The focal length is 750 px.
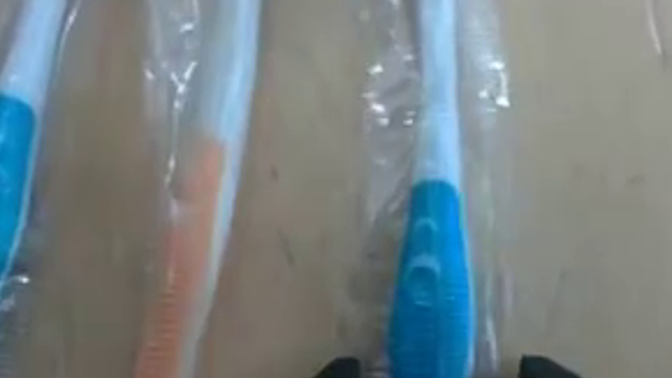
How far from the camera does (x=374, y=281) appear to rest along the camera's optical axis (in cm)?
10.0

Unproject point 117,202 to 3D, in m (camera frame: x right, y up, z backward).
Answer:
(-0.029, -0.002, -0.102)

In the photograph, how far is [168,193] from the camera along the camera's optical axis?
0.334ft

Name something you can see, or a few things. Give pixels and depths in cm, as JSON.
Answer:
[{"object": "blue-handled wrapped toothbrush", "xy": [427, 256], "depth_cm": 9.6}]

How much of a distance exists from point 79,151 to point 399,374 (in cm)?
5.1

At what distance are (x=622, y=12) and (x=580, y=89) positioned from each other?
0.01 metres

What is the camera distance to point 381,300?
3.90 inches

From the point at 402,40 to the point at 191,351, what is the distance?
50 millimetres

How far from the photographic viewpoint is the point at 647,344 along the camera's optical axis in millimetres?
102

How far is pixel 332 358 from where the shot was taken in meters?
0.10

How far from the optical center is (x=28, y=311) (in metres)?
0.10

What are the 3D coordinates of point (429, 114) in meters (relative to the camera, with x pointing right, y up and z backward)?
(0.013, 0.010, -0.102)

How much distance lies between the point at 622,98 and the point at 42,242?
8.3 cm

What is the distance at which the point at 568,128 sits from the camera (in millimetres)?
109

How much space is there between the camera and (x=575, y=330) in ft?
0.34
